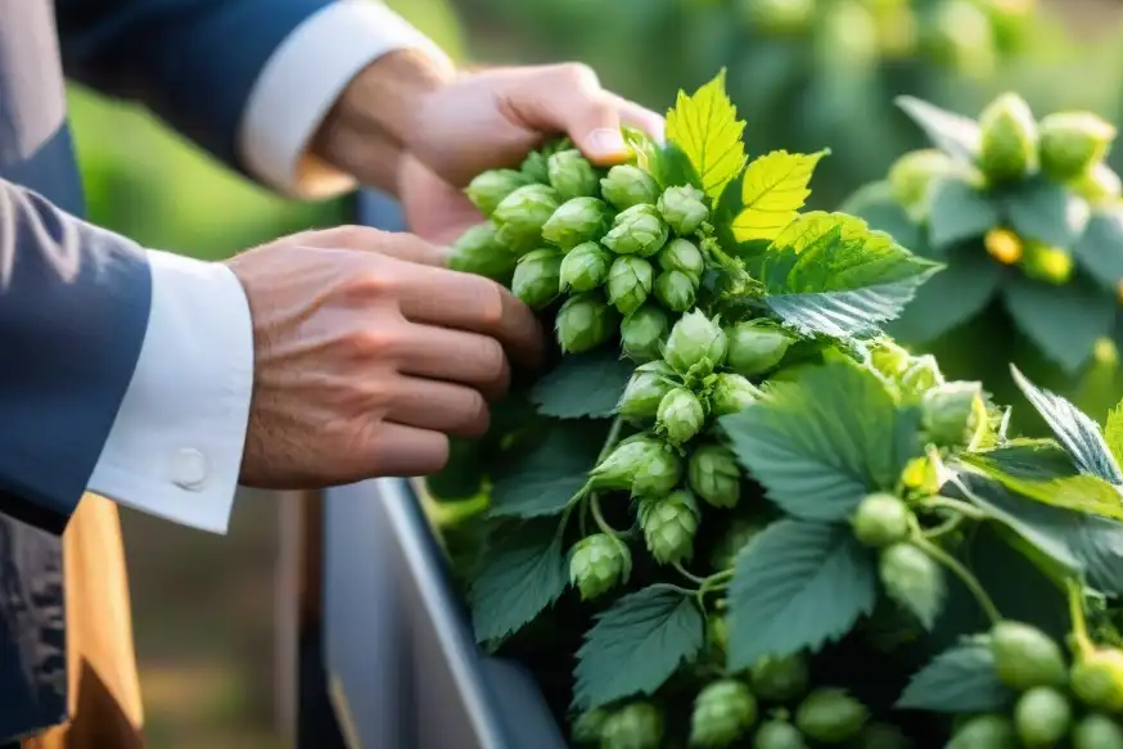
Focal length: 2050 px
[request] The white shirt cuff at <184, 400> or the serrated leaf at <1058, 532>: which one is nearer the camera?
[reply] The serrated leaf
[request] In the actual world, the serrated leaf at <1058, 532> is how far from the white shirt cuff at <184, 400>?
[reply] 13.1in
